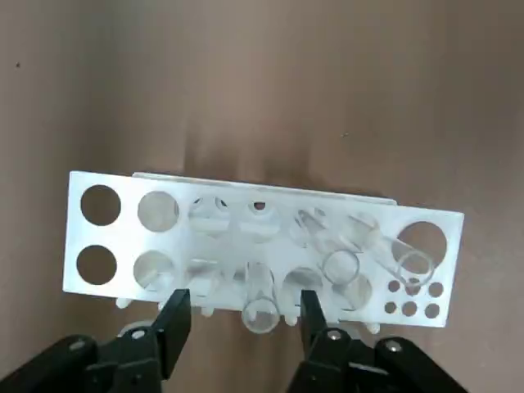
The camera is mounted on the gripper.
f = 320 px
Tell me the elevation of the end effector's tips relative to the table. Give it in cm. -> The drop is 12.2 centimetres.
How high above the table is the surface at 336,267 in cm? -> Its height is 9.7 centimetres.
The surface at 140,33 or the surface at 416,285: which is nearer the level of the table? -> The surface at 140,33 is lower.
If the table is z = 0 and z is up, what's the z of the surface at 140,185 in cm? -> Its height is 9.7 centimetres.
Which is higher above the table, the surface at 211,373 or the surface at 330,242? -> The surface at 330,242 is higher.
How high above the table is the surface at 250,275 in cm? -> Its height is 10.0 centimetres.
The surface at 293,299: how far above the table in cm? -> Its height is 9.5 centimetres.
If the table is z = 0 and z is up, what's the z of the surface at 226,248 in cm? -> It's 9.8 centimetres up.
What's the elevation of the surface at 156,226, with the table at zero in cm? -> Its height is 9.6 centimetres.
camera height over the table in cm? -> The camera is at 27.3 centimetres.
